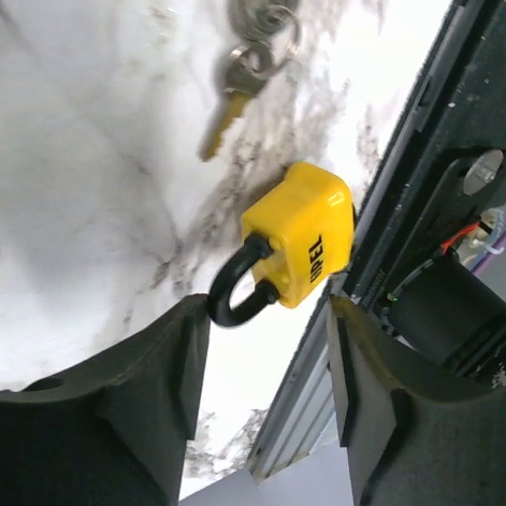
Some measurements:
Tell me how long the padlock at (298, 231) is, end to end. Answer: 3 inches
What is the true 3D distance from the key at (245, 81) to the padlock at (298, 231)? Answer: 2 inches
